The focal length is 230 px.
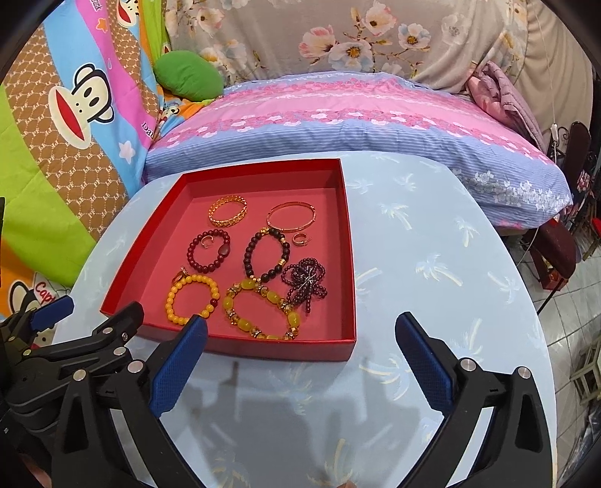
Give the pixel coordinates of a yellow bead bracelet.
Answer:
(192, 298)

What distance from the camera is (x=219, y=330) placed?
19.8cm

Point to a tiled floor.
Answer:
(564, 323)

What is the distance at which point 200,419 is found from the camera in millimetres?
144

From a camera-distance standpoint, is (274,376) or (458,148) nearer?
(274,376)

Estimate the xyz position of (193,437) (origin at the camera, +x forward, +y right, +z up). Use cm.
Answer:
(13.3, -9.0, -15.4)

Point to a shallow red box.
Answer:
(349,263)

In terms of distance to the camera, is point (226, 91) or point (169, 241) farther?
point (226, 91)

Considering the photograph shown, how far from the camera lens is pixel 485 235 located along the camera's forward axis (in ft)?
0.787

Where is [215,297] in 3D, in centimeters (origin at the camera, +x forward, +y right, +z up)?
(21.8, -8.5, -4.4)

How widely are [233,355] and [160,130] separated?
0.676 m

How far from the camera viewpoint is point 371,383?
0.513ft

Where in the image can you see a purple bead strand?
(306,280)

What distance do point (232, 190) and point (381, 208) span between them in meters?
0.219

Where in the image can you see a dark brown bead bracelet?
[268, 253]

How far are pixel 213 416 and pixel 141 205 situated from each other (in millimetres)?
401

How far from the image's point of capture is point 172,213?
300mm

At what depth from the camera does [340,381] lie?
0.162 m

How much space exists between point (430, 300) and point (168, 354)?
0.213 metres

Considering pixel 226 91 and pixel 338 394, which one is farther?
pixel 226 91

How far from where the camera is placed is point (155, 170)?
1.586ft

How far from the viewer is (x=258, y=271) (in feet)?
0.781

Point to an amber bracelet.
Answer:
(263, 312)
